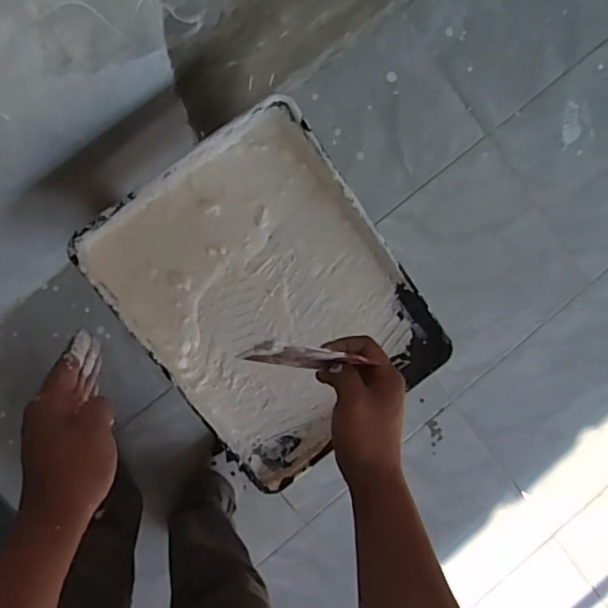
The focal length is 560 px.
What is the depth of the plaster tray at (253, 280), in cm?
62.4
